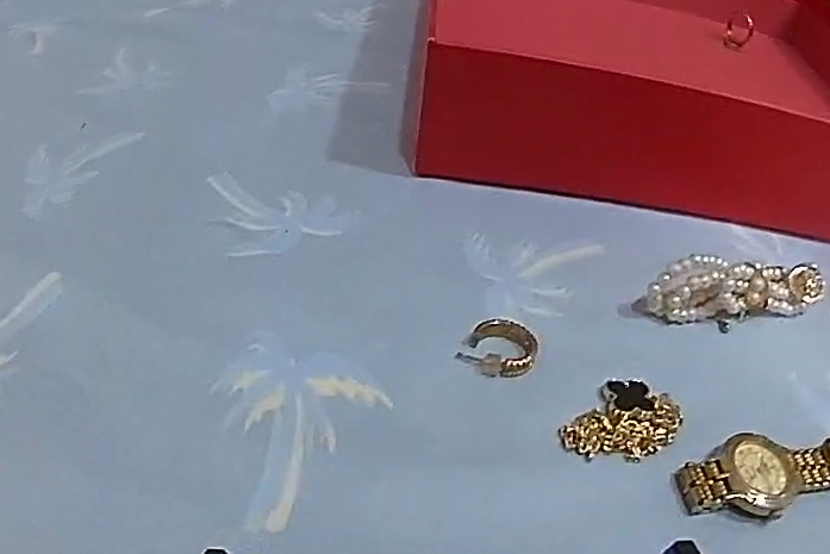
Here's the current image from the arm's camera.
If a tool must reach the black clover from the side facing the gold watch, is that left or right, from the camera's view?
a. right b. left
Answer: a
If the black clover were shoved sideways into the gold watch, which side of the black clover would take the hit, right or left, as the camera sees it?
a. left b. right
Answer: b
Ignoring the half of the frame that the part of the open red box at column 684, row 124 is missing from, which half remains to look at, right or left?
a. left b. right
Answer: b
